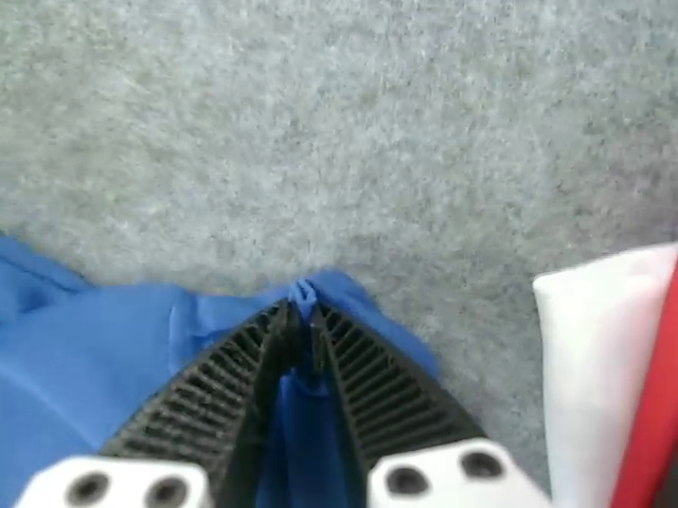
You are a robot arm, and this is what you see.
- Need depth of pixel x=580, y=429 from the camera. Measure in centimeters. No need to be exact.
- 13 cm.
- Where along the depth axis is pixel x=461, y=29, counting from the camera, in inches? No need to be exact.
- 5 in.
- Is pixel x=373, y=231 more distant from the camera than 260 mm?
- No.
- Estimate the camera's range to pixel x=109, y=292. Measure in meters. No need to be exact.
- 0.14 m.
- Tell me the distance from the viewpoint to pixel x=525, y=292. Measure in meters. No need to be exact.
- 0.14 m.
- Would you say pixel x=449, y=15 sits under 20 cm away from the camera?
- Yes.
